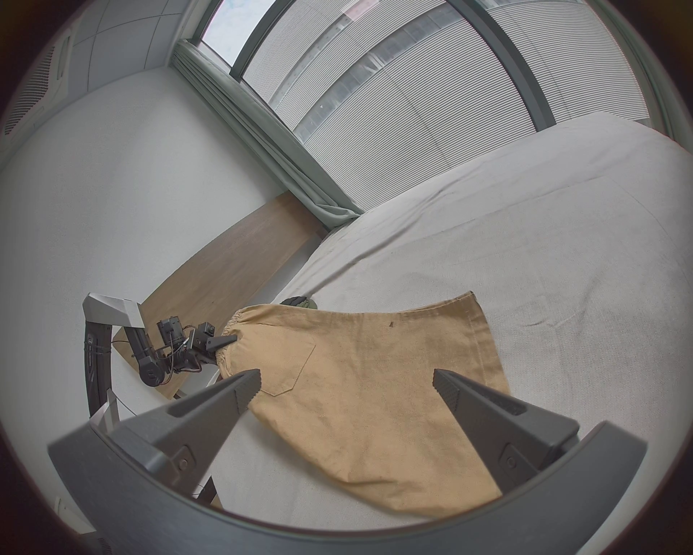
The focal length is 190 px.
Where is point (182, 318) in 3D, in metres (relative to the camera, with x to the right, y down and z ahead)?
(-0.787, 0.191, 0.715)

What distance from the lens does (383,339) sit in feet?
0.901

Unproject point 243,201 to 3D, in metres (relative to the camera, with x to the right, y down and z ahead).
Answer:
(-0.673, -0.509, 1.097)

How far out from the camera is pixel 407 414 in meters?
0.174

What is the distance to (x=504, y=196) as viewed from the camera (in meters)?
0.355

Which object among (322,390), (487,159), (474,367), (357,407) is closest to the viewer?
(474,367)

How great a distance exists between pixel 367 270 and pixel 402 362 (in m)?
0.342

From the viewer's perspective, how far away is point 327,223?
1.344 meters

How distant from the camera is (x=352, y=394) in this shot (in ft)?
0.769

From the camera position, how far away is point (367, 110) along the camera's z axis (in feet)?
2.837

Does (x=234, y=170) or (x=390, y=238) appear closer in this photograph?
(x=390, y=238)

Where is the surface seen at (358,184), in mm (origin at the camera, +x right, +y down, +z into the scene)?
(93, -634, 1181)

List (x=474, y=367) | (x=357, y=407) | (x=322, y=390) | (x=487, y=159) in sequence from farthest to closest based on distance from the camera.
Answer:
1. (x=487, y=159)
2. (x=322, y=390)
3. (x=357, y=407)
4. (x=474, y=367)

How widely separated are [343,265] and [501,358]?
584mm

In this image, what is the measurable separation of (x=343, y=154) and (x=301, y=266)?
2.622 ft

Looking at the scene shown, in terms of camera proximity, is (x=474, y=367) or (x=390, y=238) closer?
(x=474, y=367)

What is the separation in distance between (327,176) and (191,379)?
1405 mm

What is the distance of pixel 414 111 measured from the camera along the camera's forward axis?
77.5 cm

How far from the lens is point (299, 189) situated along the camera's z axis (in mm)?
1225

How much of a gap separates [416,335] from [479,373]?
100 millimetres

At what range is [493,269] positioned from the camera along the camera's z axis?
0.249 metres

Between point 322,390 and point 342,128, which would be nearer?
point 322,390

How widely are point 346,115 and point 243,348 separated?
51.02 inches
